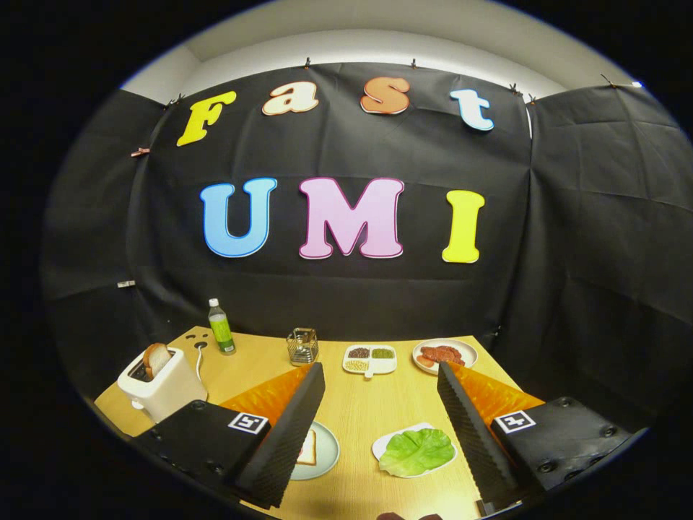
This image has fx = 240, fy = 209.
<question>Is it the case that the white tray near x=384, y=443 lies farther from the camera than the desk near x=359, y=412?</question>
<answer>No.</answer>
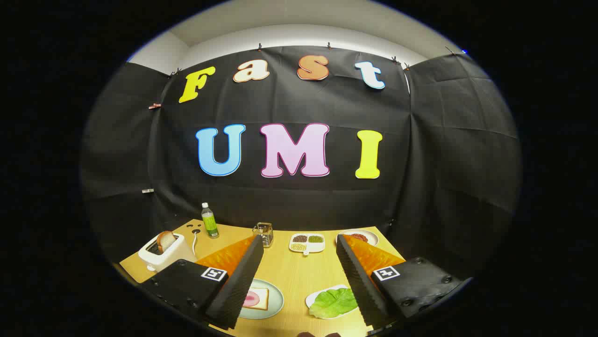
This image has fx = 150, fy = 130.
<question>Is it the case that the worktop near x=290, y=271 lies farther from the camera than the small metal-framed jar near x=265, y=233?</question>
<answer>No.</answer>
